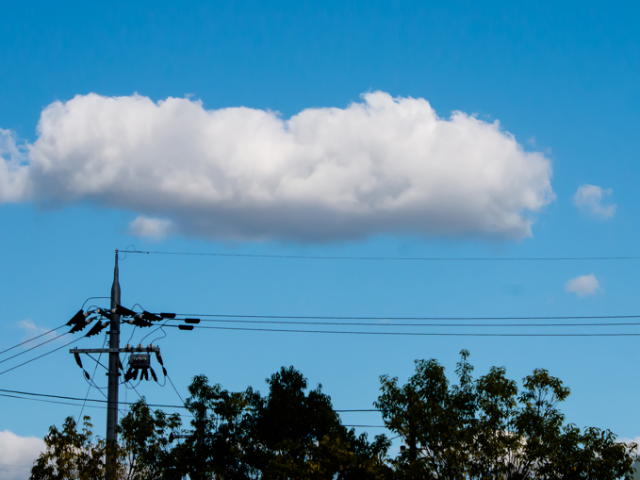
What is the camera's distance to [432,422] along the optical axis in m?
22.6

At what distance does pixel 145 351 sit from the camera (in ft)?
84.4

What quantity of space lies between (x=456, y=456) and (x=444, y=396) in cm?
190

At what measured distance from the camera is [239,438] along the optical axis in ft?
94.5

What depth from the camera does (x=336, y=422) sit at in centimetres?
3267

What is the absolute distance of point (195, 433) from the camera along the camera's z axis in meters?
27.7

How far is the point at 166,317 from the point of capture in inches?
1095

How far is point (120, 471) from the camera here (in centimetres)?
2297

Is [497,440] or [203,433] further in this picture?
[203,433]

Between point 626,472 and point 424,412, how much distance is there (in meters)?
5.04

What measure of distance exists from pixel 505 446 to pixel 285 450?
22.2 ft

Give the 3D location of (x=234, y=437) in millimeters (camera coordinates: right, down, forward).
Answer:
(-2573, 5938, 28702)

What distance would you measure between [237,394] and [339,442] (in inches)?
184

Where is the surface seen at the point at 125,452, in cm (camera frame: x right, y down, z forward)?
(-470, 515, 2330)

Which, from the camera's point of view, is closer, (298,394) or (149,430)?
(149,430)

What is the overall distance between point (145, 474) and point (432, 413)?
716cm

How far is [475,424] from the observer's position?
22583mm

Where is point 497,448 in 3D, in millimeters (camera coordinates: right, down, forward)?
(4137, 4874, 21910)

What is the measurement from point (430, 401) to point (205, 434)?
8114mm

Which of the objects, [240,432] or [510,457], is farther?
[240,432]

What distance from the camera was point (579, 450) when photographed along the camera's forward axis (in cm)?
2201
